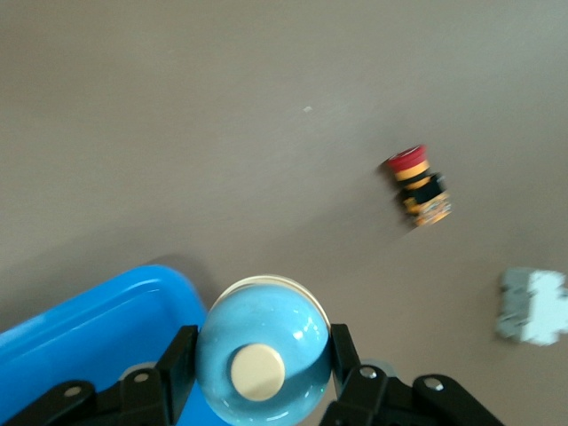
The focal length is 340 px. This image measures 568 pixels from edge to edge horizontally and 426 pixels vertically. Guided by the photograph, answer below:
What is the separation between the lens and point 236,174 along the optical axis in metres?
0.325

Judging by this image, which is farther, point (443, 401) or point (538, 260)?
point (538, 260)

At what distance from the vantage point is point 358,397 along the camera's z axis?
10.0cm

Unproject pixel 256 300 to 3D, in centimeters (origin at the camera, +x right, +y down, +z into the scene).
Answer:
(-1.2, 3.6, 14.4)

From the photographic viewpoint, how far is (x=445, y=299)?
38.1cm

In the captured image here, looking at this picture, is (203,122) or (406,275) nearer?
(203,122)

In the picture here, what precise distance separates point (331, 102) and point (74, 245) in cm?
27.3

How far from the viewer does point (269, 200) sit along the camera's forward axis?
333mm

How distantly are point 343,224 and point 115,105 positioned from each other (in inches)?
9.41

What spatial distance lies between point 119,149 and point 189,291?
0.138m

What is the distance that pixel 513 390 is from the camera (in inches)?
15.81

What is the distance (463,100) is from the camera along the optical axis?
0.395 m

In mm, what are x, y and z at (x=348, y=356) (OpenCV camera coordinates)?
(23, 52, 125)

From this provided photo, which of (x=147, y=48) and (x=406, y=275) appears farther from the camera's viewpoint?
(x=406, y=275)

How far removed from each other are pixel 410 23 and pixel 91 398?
433 millimetres

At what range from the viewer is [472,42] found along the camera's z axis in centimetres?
40.0

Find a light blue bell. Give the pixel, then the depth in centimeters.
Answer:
[264, 347], 13.1 centimeters

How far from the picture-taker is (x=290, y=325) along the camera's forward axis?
138 mm
